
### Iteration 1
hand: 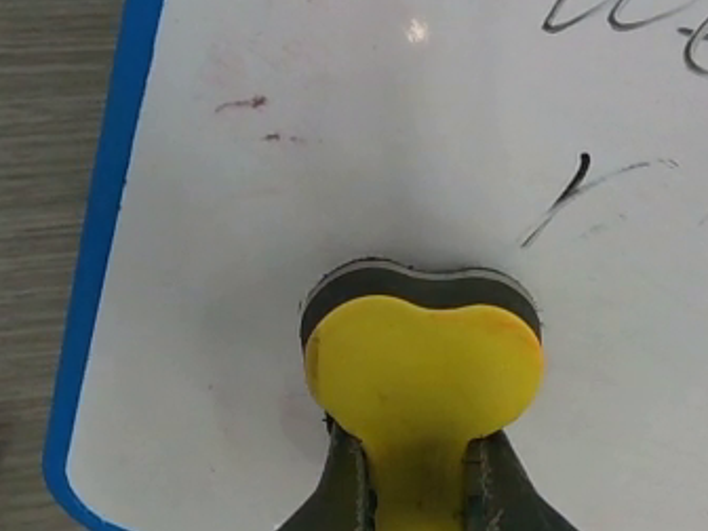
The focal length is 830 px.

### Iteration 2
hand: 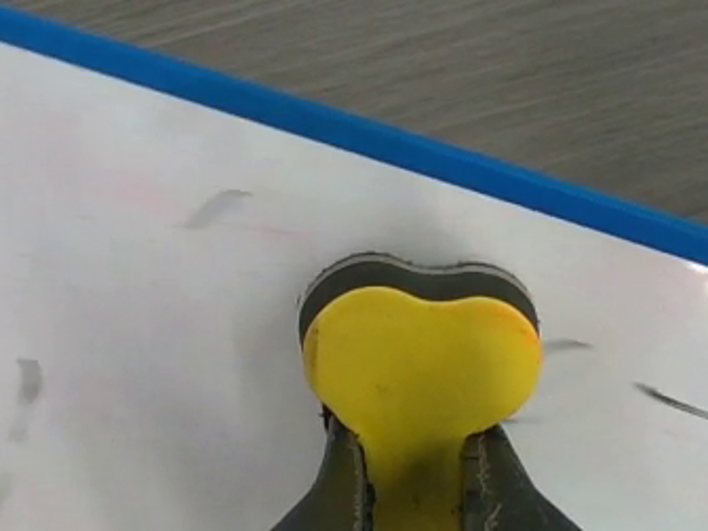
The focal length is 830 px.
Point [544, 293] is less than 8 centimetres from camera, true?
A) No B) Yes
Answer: A
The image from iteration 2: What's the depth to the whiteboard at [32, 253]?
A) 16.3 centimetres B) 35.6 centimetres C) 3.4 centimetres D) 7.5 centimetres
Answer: A
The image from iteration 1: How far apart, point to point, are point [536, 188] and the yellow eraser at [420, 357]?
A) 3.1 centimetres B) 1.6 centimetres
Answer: A
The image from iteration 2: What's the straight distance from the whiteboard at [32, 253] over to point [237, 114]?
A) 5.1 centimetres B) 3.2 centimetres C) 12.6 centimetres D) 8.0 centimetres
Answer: A
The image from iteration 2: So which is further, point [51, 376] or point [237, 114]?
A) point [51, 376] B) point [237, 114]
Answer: A
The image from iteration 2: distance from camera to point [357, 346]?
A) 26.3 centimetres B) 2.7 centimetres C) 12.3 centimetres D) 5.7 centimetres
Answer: C
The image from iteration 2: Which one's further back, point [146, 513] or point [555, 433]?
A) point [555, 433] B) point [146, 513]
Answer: B
